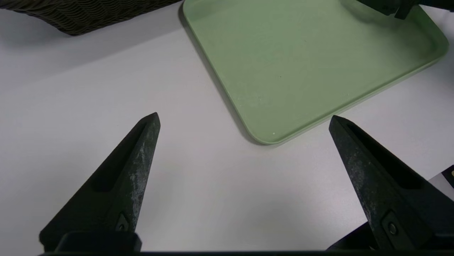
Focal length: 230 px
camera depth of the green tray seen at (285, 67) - 34.5 cm.
